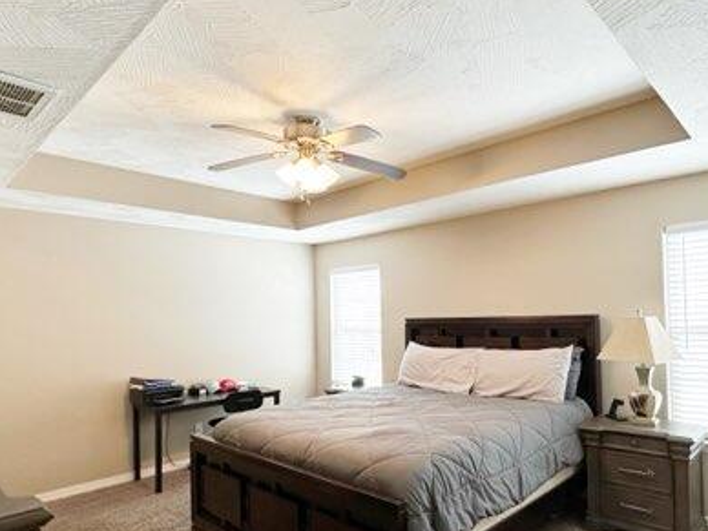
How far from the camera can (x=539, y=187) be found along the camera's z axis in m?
3.39

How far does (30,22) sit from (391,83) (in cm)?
142

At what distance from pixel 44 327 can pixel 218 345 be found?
1421mm

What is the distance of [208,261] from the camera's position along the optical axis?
5.24 metres

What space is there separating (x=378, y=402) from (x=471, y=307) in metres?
1.38

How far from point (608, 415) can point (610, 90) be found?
2.10 meters

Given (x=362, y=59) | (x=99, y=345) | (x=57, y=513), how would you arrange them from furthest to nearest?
(x=99, y=345) > (x=57, y=513) > (x=362, y=59)

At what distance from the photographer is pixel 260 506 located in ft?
8.59

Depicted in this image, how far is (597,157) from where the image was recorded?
278 centimetres

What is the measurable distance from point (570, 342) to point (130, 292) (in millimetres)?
3798

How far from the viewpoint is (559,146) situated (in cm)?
299

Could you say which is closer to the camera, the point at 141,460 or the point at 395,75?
the point at 395,75

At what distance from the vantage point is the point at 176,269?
502 cm

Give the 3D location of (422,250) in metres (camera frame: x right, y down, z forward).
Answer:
(0.70, -0.13, 4.84)

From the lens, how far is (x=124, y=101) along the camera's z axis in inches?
115

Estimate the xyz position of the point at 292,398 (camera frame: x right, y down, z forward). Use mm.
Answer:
(-671, 1565, 5811)

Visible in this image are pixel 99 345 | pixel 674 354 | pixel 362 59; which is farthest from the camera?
pixel 99 345

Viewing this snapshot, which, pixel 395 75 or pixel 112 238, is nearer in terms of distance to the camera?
pixel 395 75

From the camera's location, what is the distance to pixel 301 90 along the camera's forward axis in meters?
2.66

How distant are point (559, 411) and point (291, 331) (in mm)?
3538

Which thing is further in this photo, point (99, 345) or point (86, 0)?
point (99, 345)

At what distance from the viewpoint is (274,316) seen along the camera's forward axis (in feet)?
18.7

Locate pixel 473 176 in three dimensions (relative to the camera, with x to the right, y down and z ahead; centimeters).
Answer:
(88, -64, 352)
